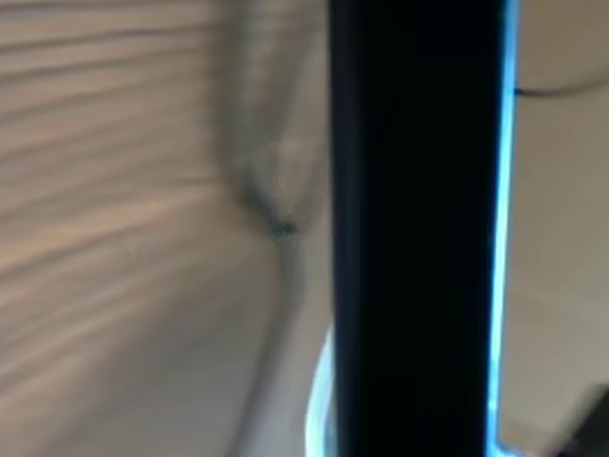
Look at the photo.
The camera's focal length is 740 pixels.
I want to know how far the spot at pixel 560,317 is from the camera. In mm, please. Leave out the unit.
=> 931
I want to know how far the spot at pixel 184,261 is from the camera. In mm, please. Leave out the unit.
=> 270
Where along the depth axis is the spot at pixel 222,141, counting from the camera in mm? Leave out the unit.
=> 266
Quick check: how far is the spot at pixel 356,168 from the spot at pixel 222,141 in mm? Leave out the unit.
=> 220
Give an estimate of the distance between the spot at pixel 91,351 and the spot at pixel 560,317. In mm, please. Leave out the unit.
=> 815
For this image, is the camera closer to the spot at pixel 21,1 or not, when compared with the spot at pixel 356,168? (Y/N)
=> N
